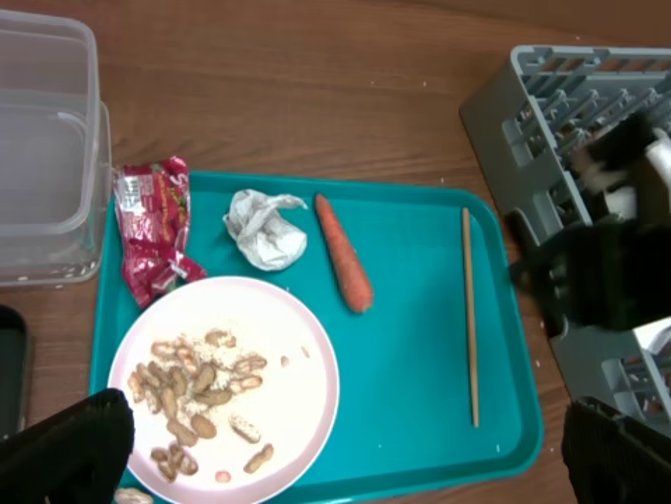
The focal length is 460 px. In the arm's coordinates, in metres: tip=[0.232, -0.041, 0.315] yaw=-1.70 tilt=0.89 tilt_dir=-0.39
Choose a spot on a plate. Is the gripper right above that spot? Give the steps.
Plate: pixel (241, 305)
Going straight down, the gripper lands at: (230, 433)
Gap right in the picture: about -0.002 m
Gap up in the picture: about 0.107 m
Picture right, in the arm's axes = (cos(yaw), sin(yaw)) = (cos(-1.70), sin(-1.70)) = (-0.129, -0.992)
Picture up, in the arm's axes = (-sin(yaw), cos(yaw)) = (0.992, -0.129)
Move = gap right * picture right + gap up * picture up = -0.002 * (-0.129, -0.992) + 0.107 * (0.992, -0.129) = (0.106, -0.012) m
Target = tip + move = (0.232, -0.041) + (0.106, -0.012) = (0.338, -0.053) m
Length of the move = sqrt(0.106^2 + (-0.012)^2) = 0.107 m
Lined up (within 0.02 m)? 0.107 >= 0.02, so no
